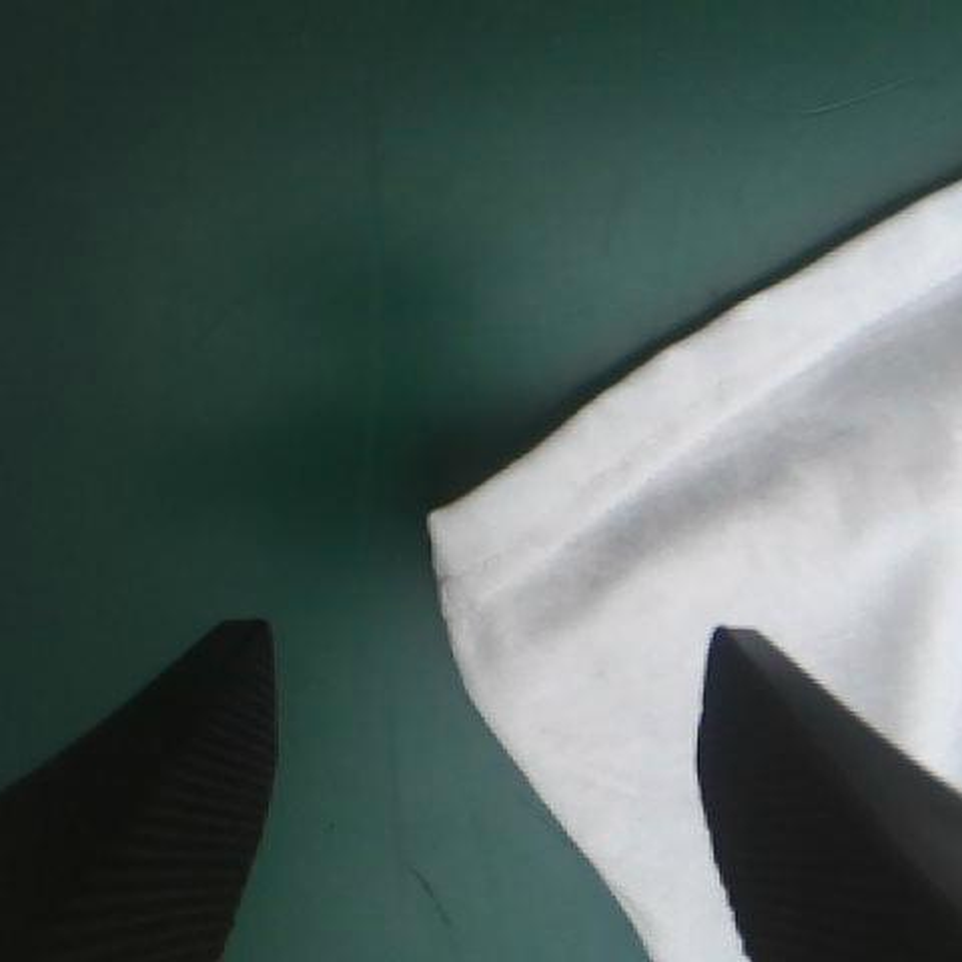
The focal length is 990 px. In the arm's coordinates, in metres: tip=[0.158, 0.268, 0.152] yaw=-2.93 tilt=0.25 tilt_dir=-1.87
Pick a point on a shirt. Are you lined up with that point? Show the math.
Shirt: pixel (844, 502)
Spot straight below the gripper: (447, 567)
Offset right in the image ≈ 0.073 m
Offset up in the image ≈ 0.013 m
Image right, in the arm's axes = (cos(yaw), sin(yaw)) = (cos(-2.93), sin(-2.93)) = (-0.978, -0.210)
Image up, in the arm's axes = (-sin(yaw), cos(yaw)) = (0.210, -0.978)
Move = offset right × image right + offset up × image up = 0.073 × (-0.978, -0.210) + 0.013 × (0.210, -0.978) = (-0.069, -0.028) m
Goal = tip + move = (0.158, 0.268) + (-0.069, -0.028) = (0.089, 0.240) m
Distance to move = √((-0.069)² + (-0.028)²) = 0.074 m
Lined up (within 0.02 m)? 0.074 ≥ 0.02, so no
